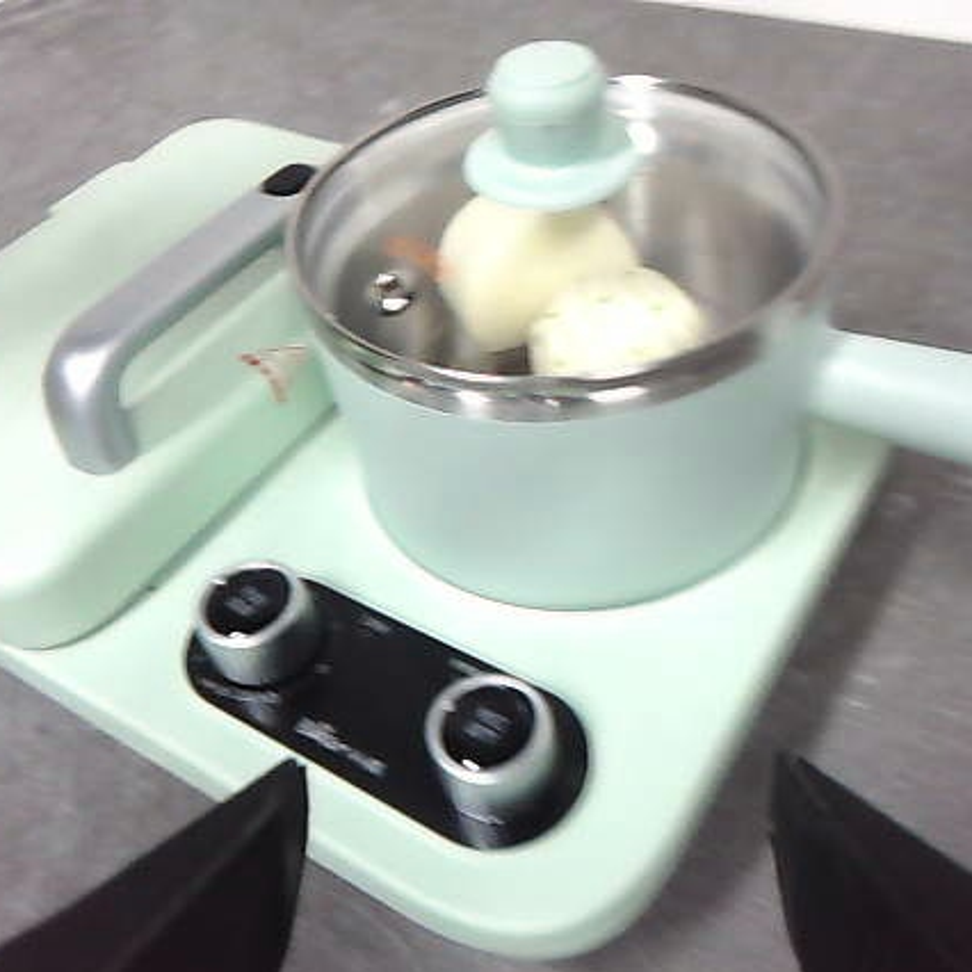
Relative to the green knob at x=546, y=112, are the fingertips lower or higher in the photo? Lower.
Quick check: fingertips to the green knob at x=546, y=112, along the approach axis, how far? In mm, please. Roughly 185 mm.
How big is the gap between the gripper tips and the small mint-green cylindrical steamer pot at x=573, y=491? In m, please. approx 0.157 m
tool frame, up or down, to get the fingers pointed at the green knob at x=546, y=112 Up.
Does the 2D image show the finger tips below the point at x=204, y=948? No.
